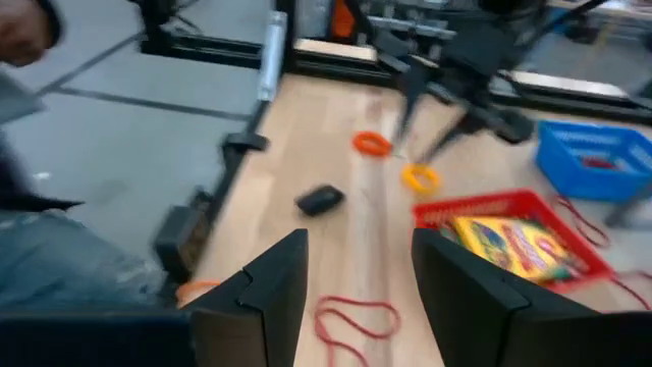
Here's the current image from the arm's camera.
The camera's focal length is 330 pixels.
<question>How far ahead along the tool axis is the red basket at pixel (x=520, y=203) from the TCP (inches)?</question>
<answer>Something like 9.2 in.</answer>
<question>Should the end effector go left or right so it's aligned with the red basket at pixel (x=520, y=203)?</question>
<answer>The red basket at pixel (x=520, y=203)? right.</answer>
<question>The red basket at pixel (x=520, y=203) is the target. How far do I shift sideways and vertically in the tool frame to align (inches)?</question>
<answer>Go 7.9 in right and 3.5 in down.</answer>
